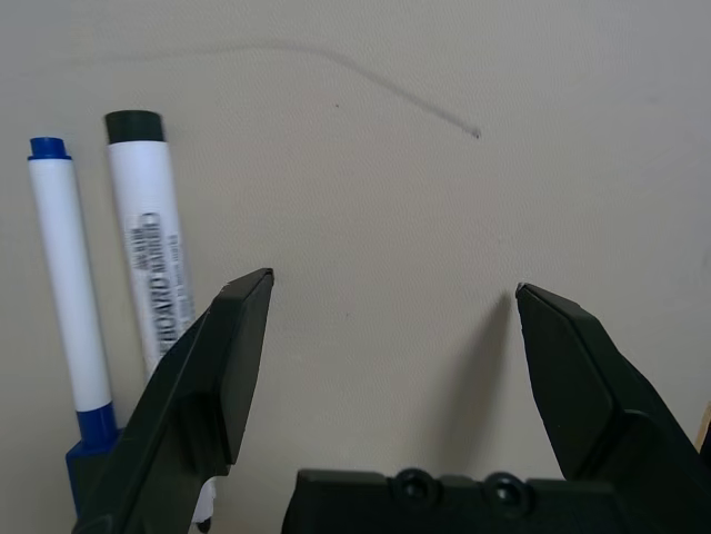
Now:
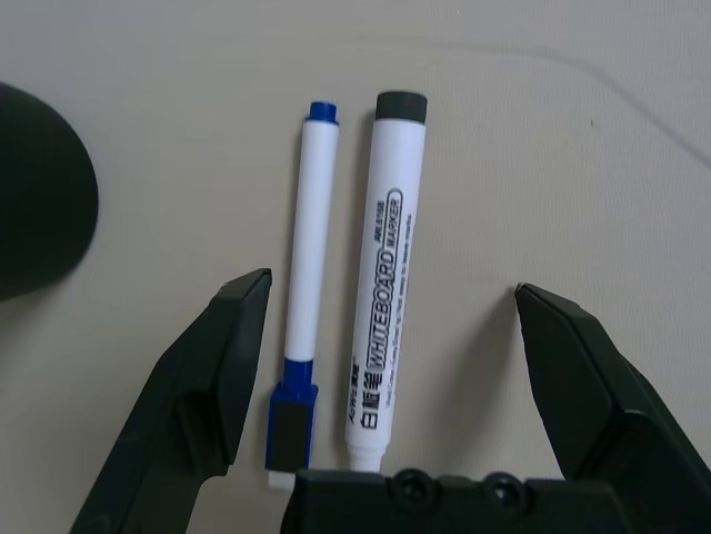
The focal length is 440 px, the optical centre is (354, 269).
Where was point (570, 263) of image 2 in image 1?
[351, 249]
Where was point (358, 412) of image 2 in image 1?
hidden
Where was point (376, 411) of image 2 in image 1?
hidden
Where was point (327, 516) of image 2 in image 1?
on the gripper
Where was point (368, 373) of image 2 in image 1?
hidden
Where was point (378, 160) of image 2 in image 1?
[122, 186]
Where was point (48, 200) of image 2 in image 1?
out of view
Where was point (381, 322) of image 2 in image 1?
hidden
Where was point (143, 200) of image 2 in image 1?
out of view
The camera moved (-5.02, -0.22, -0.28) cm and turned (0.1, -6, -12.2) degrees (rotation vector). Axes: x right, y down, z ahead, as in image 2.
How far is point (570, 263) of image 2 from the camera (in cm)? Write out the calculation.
Match in image 1: (351, 249)
Lens distortion: small
Corrected for the turn = (351, 249) rotated by (-0.1, 6, 12.2) degrees = (401, 254)
Shift in x = 401 - 570 = -169 px
Pixels from centre = 401 - 354 = 47 px
Depth = (focal length * move right - pixels from centre * move ahead) / shift = (440 * (-5.02) - 47 * (-0.28)) / (-169) = (-2208.8 - (-13.16)) / (-169) = -2195.64 / (-169) = 13.0 cm
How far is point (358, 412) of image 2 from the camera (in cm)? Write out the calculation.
Match in image 1: hidden, so can't triangulate
Depth ≈ 13.6 cm
